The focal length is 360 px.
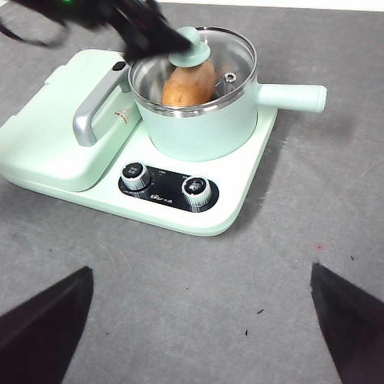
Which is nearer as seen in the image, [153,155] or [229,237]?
[229,237]

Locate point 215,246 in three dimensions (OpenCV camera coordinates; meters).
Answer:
(0.030, 0.069, 0.450)

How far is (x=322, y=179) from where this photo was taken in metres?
0.482

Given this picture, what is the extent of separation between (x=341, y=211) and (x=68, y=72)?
45.4 cm

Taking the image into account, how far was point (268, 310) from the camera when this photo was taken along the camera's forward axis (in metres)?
0.394

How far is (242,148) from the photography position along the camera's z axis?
0.466m

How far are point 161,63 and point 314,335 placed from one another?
364mm

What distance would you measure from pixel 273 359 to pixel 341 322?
0.988ft

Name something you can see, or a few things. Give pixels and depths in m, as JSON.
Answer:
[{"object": "griddle cover", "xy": [56, 132], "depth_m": 0.491}, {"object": "stubby handle", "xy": [292, 97], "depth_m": 0.421}, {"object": "dark table", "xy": [371, 199], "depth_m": 0.451}]

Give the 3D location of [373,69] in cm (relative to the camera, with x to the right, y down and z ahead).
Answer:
(30.0, -20.4, 59.3)

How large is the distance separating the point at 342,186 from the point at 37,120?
1.402 feet

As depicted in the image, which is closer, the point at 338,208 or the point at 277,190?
the point at 338,208

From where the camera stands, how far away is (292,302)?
0.395 metres

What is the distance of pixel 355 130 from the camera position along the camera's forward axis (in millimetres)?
522

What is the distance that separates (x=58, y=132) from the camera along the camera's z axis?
49.0 cm

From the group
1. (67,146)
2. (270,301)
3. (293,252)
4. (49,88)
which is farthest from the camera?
(49,88)

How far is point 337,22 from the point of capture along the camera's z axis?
2.262ft

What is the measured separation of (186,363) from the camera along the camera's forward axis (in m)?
0.377
